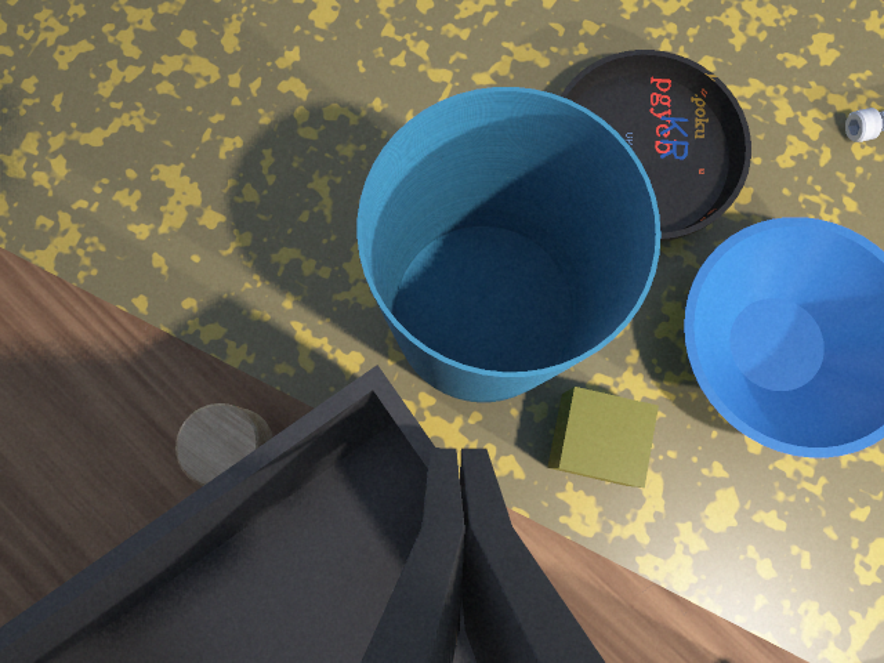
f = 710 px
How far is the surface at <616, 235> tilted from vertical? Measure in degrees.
2
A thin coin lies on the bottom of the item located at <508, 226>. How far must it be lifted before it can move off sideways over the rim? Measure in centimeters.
9.7
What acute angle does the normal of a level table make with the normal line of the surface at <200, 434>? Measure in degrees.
0
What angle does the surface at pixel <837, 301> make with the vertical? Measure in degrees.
47
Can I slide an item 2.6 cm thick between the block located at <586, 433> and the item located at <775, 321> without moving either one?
no
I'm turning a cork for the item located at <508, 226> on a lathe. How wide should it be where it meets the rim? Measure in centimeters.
7.2
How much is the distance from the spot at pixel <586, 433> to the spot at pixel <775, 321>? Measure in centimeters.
9.3
